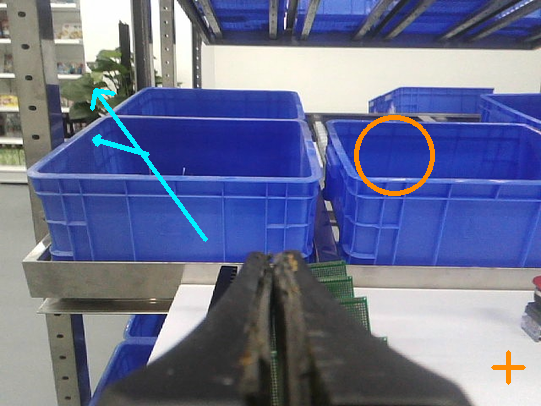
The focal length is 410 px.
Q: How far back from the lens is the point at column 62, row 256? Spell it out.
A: twenty-five inches
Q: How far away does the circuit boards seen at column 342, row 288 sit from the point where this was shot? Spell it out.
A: nineteen inches
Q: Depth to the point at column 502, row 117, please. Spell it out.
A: forty-one inches
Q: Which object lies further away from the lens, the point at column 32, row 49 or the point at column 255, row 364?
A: the point at column 32, row 49
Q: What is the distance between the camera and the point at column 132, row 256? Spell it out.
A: twenty-six inches
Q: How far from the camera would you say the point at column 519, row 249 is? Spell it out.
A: twenty-five inches
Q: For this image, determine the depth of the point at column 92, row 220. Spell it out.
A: twenty-four inches
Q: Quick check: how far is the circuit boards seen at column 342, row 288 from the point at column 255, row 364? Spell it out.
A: seventeen inches
